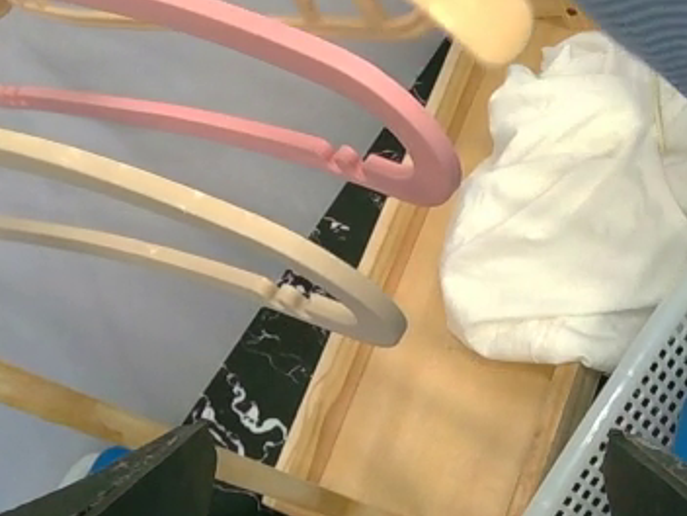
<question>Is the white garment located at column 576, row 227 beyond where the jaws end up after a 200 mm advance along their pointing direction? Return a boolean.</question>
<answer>True</answer>
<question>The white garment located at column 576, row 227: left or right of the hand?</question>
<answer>Right.</answer>
